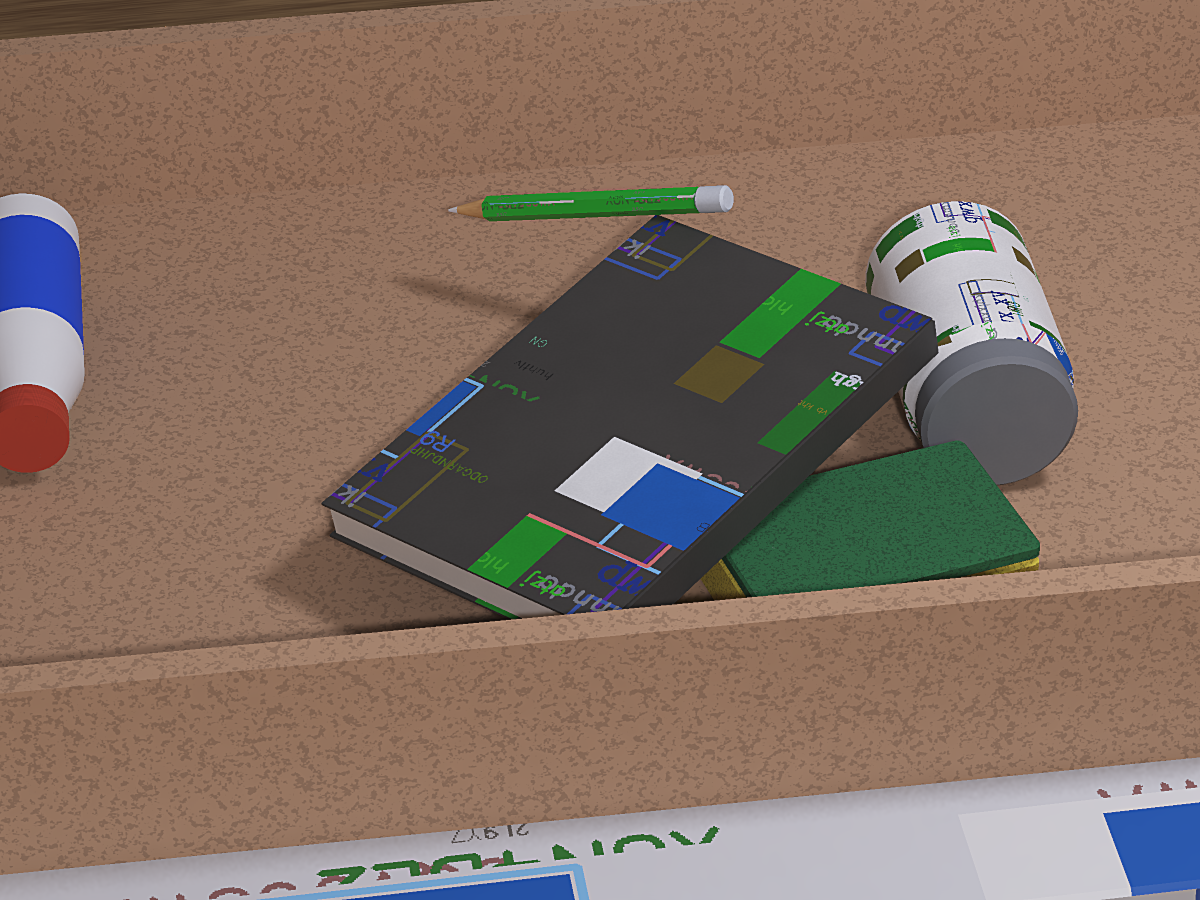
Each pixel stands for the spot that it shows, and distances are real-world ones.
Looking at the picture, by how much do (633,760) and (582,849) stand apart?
0.033 m

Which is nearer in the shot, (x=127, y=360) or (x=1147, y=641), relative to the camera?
(x=1147, y=641)

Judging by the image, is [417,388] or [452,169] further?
[452,169]

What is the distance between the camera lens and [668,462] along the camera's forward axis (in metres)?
1.372

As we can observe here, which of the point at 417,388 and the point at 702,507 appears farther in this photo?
the point at 417,388

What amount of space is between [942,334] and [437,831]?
0.877 ft

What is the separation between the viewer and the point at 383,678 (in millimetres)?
1263

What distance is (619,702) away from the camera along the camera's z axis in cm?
128.1

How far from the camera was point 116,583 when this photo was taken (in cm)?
140.6

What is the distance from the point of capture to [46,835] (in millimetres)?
1283

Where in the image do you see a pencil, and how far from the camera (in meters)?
(600, 204), 1.487 meters

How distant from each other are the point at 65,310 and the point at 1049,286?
1.232ft

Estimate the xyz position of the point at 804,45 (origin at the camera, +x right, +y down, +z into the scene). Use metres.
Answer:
(0.081, -0.161, 1.599)

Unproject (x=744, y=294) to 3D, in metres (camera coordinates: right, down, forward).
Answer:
(0.052, -0.056, 1.437)

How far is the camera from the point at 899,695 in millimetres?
1294

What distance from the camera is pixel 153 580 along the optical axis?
4.617 feet

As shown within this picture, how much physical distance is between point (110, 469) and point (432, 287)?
16.1cm

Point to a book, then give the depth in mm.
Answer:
(632,429), 1389 mm

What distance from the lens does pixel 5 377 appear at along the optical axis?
1.447m
